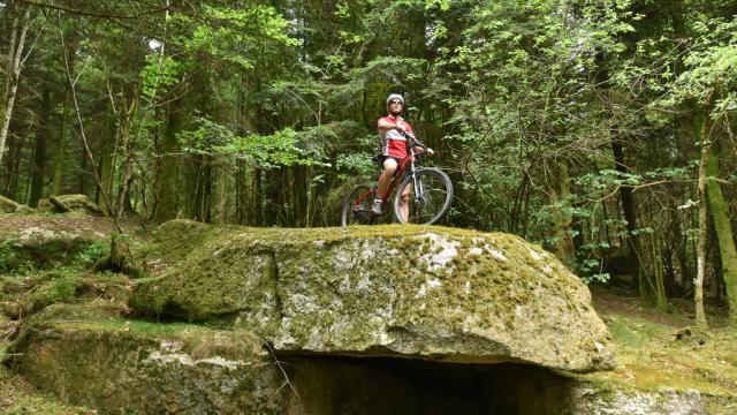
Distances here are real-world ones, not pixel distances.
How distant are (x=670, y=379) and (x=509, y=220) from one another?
5.72 m

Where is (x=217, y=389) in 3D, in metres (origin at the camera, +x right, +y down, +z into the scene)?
(-1.33, 1.60, 4.64)

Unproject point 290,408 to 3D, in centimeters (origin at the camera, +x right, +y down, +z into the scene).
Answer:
(-72, 186, 487)

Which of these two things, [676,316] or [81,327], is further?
[676,316]

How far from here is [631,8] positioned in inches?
487

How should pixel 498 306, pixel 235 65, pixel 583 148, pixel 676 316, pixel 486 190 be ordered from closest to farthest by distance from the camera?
pixel 498 306 → pixel 235 65 → pixel 583 148 → pixel 486 190 → pixel 676 316

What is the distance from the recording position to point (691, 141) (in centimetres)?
1316

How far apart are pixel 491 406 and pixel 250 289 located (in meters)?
3.39

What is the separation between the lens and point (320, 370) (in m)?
5.29

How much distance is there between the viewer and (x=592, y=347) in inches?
192

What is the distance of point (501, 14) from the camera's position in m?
10.9

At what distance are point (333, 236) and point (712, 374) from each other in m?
5.03

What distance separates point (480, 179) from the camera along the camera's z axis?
10703 mm

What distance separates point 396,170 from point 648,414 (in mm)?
3640

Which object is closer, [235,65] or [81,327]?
[81,327]

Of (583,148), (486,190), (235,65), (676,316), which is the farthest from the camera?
(676,316)

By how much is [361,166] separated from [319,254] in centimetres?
606

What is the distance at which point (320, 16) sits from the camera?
633 centimetres

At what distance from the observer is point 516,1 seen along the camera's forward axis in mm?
10797

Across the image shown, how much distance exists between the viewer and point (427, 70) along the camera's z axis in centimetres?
1279

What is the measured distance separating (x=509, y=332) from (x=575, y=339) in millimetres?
730

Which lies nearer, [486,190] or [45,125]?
[486,190]

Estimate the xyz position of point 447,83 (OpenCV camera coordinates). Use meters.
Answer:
(1.73, -2.71, 11.53)
